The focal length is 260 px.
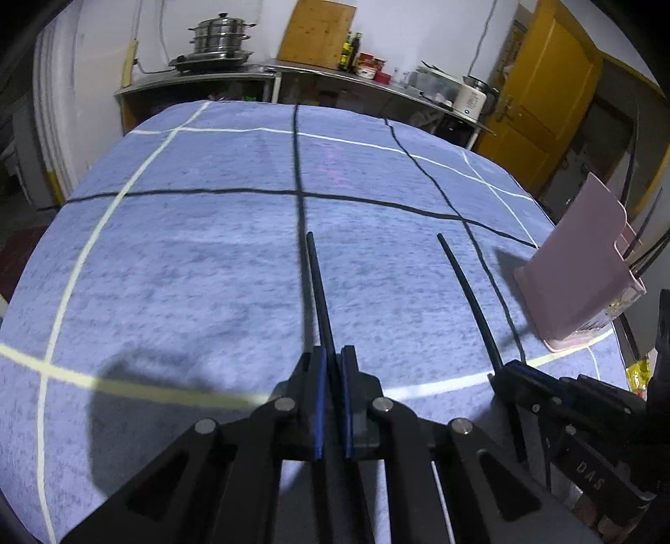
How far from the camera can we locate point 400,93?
84.7 cm

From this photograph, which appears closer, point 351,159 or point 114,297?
point 114,297

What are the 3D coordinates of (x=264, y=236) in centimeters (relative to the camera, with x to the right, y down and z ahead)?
(-4.4, -3.4, 16.6)

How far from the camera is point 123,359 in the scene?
0.095 metres

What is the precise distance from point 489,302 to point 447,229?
81 mm

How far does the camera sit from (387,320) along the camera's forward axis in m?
0.150

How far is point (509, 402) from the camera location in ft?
0.413

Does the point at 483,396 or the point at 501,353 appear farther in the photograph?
the point at 501,353

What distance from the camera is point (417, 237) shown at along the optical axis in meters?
0.205

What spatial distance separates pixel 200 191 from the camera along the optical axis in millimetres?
179

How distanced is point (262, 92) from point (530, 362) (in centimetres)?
117.7

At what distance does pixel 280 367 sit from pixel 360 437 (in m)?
0.061

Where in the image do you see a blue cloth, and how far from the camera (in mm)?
(188, 260), 140 mm

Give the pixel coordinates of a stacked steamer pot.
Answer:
(220,37)

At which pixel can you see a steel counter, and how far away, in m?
[268,73], 0.733 m

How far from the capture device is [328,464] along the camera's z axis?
0.312 feet

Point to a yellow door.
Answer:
[544,96]

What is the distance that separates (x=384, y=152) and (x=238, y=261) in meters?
0.262

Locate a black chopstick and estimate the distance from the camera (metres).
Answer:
(319,288), 0.150 metres

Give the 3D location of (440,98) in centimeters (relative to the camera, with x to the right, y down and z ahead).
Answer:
(58.9, -102.0, 102.0)

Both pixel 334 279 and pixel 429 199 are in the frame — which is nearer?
pixel 334 279

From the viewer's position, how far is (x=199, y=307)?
125mm
